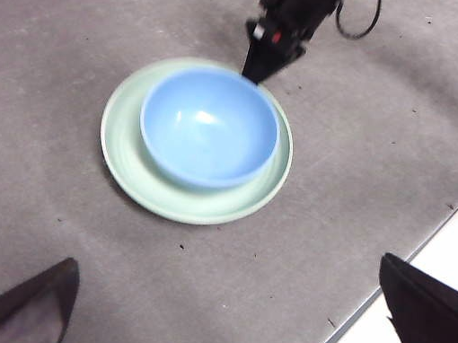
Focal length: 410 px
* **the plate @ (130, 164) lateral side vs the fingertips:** left
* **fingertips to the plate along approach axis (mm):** 308
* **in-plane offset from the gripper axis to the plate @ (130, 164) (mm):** left: 109 / down: 78
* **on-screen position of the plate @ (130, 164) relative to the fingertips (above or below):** above
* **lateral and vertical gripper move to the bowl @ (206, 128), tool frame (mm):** left: 30 / down: 52
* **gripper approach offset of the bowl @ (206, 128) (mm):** 359
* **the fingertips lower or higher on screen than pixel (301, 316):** higher
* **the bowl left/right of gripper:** left
